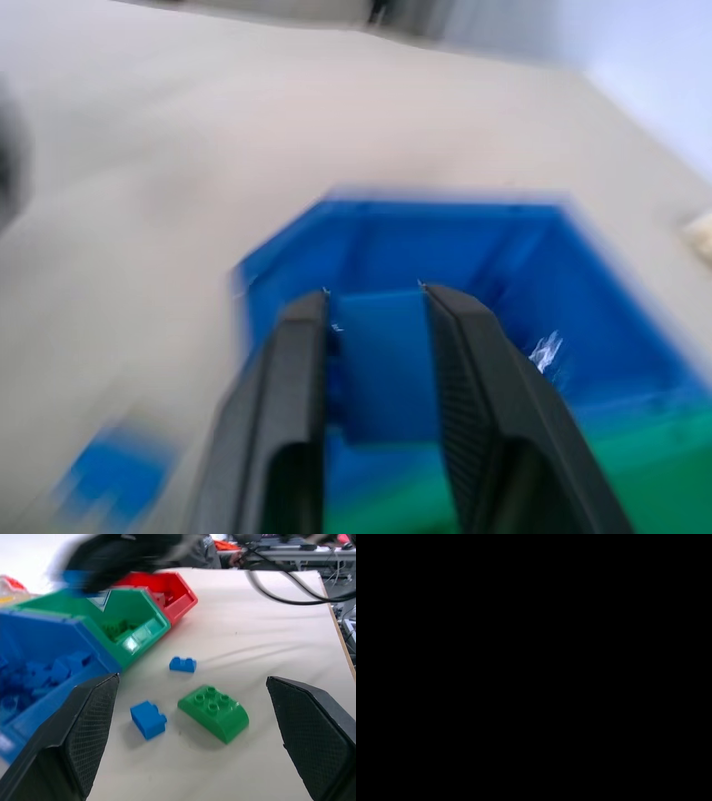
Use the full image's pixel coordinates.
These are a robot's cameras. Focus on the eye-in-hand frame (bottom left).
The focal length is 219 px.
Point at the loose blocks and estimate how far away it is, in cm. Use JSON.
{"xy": [214, 712], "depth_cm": 18.1}
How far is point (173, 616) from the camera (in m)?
0.329
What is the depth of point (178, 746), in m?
0.178
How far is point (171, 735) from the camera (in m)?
0.188
